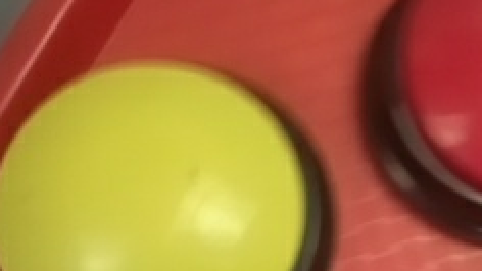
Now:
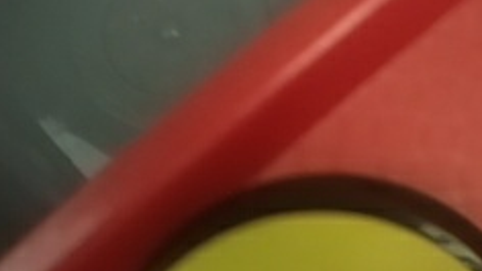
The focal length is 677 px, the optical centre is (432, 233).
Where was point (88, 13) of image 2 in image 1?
out of view
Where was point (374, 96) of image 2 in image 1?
[128, 35]
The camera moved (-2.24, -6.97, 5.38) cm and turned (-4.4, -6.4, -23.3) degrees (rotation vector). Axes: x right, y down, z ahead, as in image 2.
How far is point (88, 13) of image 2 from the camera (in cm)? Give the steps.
Match in image 1: out of view, so can't triangulate
Depth ≈ 19.6 cm
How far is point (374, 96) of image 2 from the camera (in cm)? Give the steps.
Match in image 1: (128, 35)
Lens distortion: too large to triangulate
Depth ≈ 13.8 cm
